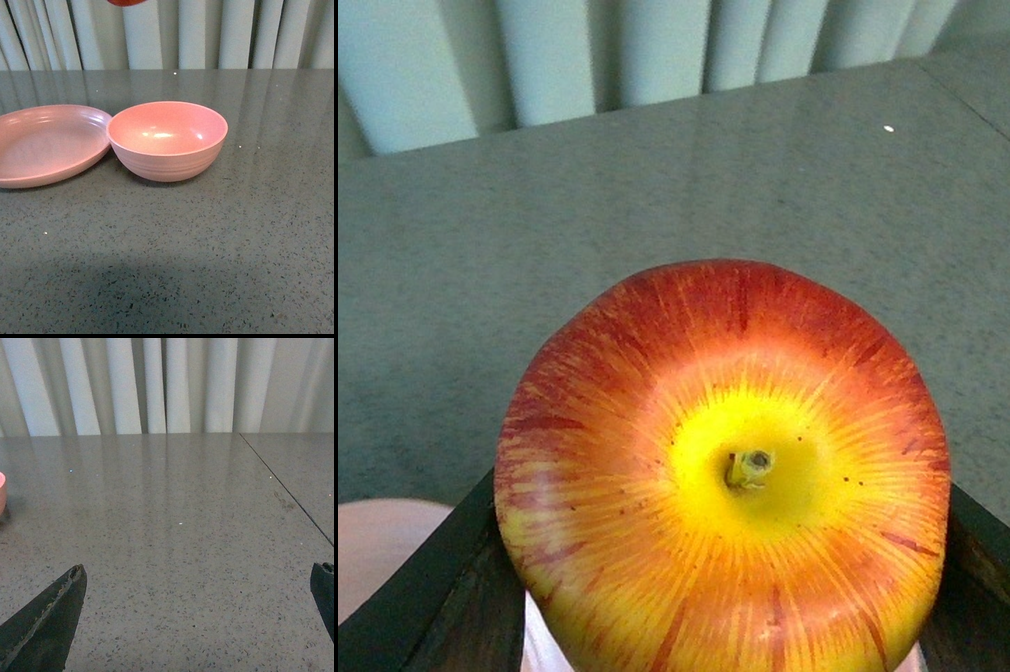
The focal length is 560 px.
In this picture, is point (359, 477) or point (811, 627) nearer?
point (811, 627)

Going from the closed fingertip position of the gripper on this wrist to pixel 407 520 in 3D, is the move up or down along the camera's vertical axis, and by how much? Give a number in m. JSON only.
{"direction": "down", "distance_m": 0.065}

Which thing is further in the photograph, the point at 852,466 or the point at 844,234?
the point at 844,234

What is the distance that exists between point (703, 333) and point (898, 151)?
20.10 inches

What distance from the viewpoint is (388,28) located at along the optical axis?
0.372 meters

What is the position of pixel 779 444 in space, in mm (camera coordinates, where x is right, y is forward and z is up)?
(14, 75, -15)

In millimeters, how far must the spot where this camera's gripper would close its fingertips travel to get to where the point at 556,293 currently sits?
298

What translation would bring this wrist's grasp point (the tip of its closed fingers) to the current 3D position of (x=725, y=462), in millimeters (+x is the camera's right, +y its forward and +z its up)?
(3, -27, 6)

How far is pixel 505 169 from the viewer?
0.456 meters

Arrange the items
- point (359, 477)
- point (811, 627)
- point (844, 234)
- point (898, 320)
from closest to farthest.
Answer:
point (811, 627) < point (359, 477) < point (898, 320) < point (844, 234)

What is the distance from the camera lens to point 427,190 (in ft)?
1.424

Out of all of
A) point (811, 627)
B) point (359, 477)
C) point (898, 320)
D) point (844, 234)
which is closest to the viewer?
point (811, 627)

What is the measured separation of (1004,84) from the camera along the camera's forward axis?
0.608 m

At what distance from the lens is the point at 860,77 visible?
1.930ft

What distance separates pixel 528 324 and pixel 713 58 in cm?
32.2

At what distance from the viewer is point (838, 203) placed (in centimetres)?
46.6

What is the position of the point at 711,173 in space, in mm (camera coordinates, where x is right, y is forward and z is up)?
(31, 475, 137)

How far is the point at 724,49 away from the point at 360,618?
1.788ft

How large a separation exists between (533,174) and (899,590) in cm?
44.3

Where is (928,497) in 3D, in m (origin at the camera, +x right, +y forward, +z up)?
(0.034, 0.075, -0.021)

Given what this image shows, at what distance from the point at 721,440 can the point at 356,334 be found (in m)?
0.344

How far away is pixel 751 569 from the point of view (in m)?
0.067

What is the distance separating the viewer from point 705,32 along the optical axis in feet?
1.567

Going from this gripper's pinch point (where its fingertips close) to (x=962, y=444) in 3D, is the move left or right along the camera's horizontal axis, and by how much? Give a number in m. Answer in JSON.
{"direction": "right", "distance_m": 0.169}

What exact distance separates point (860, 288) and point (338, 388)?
35.3 cm

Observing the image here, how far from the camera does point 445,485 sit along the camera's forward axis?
0.967 ft
